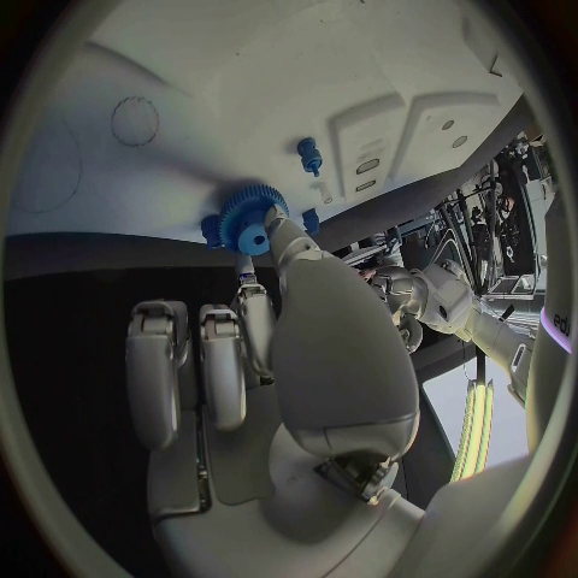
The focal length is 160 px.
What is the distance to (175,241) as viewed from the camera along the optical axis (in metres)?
0.152

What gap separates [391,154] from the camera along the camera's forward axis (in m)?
0.109

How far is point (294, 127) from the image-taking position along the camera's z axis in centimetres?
8.0

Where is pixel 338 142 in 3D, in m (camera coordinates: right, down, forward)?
(0.037, -0.081, 0.091)

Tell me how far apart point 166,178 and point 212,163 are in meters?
0.030

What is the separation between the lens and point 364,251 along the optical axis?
1.417 metres

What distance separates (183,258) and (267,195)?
0.156 meters

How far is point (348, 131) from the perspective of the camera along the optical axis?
82 millimetres

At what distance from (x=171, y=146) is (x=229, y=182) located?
0.050m

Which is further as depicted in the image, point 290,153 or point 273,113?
point 290,153

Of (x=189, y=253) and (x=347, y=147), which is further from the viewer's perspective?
(x=189, y=253)

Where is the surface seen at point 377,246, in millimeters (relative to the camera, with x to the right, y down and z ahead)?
(878, -327, 1370)

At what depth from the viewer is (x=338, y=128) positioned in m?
0.080

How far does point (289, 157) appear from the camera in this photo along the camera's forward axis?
104 mm

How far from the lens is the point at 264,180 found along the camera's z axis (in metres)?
0.119

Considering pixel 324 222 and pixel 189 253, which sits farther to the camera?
pixel 324 222

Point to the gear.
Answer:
[251,219]

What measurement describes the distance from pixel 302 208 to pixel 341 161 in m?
0.081
